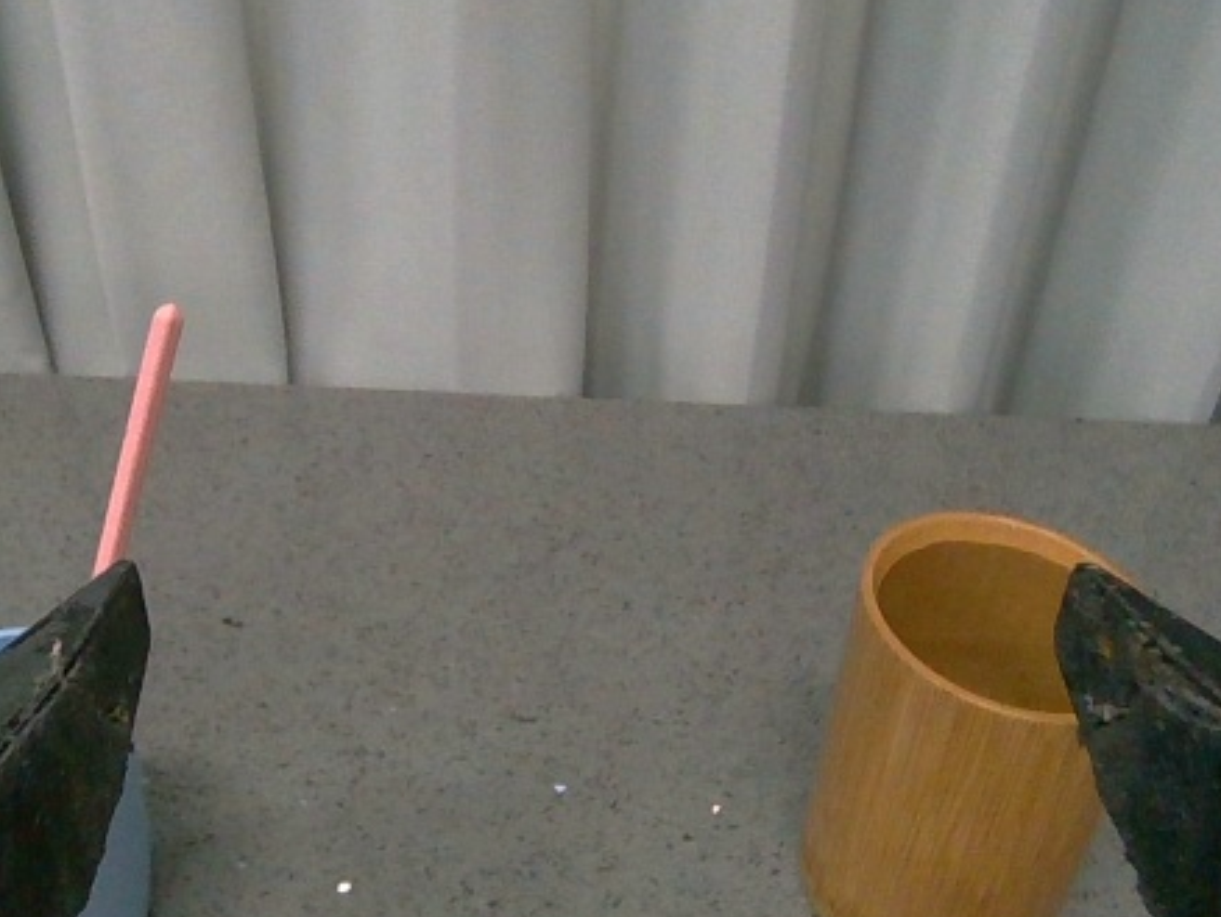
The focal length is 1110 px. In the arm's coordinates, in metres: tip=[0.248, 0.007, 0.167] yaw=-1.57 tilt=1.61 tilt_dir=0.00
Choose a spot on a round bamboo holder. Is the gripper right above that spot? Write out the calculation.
Round bamboo holder: at (954, 809)
Going straight down, the gripper lands: below the image
Error right in the image: about 0.117 m
Error up in the image: about 0.136 m
Image right, in the arm's axes = (cos(yaw), sin(yaw)) = (cos(-1.57), sin(-1.57)) = (0.001, -1.000)
Image up, in the arm's axes = (-sin(yaw), cos(yaw)) = (1.000, 0.001)
Move = error right * image right + error up * image up = 0.117 * (0.001, -1.000) + 0.136 * (1.000, 0.001) = (0.136, -0.117) m
Goal = tip + move = (0.248, 0.007) + (0.136, -0.117) = (0.384, -0.110) m
Length of the move = sqrt(0.136^2 + (-0.117)^2) = 0.179 m
Lined up (within 0.02 m)? 0.179 >= 0.02, so no
